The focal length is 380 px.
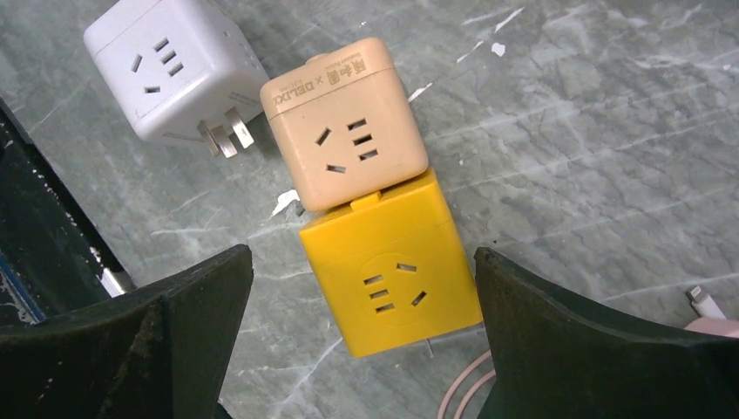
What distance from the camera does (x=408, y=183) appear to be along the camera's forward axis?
151 mm

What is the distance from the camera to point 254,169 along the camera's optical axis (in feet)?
0.723

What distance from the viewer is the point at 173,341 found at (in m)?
0.092

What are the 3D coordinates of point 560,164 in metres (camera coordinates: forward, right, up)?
(0.193, 0.095, 0.022)

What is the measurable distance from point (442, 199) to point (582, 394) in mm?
81

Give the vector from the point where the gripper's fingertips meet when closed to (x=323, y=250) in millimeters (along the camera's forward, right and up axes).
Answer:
(-1, -15, 2)

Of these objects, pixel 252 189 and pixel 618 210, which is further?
pixel 252 189

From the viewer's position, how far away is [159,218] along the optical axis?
23.3cm

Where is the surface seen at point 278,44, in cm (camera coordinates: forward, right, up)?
(21.3, -5.5, 9.2)

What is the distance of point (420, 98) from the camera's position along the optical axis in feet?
0.663

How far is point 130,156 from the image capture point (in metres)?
0.234

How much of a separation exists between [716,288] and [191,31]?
10.79 inches

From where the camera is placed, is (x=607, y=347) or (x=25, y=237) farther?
(x=25, y=237)

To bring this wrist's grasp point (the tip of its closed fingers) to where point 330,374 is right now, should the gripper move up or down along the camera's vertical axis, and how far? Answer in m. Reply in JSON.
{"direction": "down", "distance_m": 0.079}

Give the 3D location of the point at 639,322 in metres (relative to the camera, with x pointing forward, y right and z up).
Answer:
(0.076, 0.053, -0.023)

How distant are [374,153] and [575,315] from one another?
9.4 cm

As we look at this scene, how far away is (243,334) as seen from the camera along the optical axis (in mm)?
229

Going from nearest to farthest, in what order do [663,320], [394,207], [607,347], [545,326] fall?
[607,347] → [545,326] → [394,207] → [663,320]

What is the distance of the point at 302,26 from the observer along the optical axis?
210 millimetres

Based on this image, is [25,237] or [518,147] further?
[25,237]

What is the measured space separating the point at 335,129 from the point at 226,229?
0.114m

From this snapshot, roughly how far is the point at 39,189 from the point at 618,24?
0.353m

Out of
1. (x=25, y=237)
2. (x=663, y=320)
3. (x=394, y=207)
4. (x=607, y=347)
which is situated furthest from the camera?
(x=25, y=237)

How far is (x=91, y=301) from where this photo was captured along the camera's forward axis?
244mm

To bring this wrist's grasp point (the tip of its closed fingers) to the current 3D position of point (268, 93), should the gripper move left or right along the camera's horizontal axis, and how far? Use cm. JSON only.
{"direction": "left", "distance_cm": 3.8}

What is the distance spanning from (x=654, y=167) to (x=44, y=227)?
0.362m

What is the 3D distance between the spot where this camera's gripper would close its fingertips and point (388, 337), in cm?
3.5
